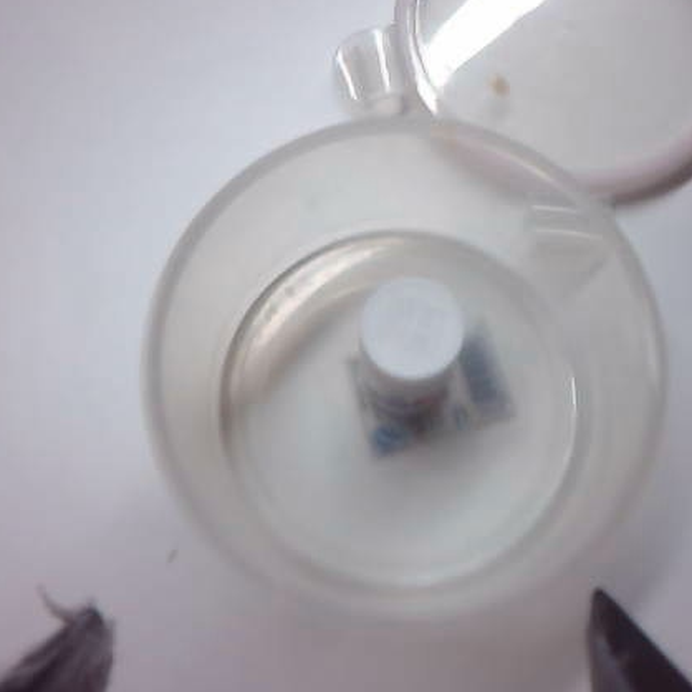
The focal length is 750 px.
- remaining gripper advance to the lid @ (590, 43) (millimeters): 294
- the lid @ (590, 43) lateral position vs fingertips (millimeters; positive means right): 84
